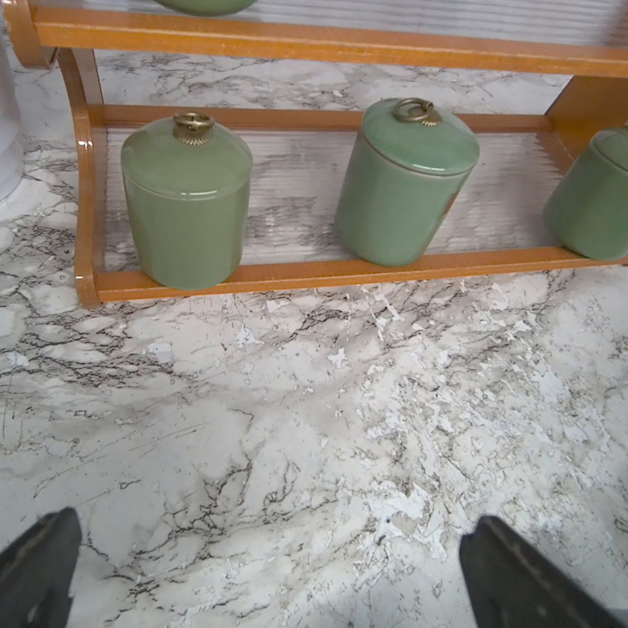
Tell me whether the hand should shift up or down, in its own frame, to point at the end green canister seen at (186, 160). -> It's up in the gripper's frame.
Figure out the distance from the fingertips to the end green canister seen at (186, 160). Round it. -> approx 18 cm
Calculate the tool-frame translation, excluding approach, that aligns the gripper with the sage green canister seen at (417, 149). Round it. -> You'd move 9 cm right and 5 cm up.
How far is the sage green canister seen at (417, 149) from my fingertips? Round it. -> I'd put it at 23 cm.
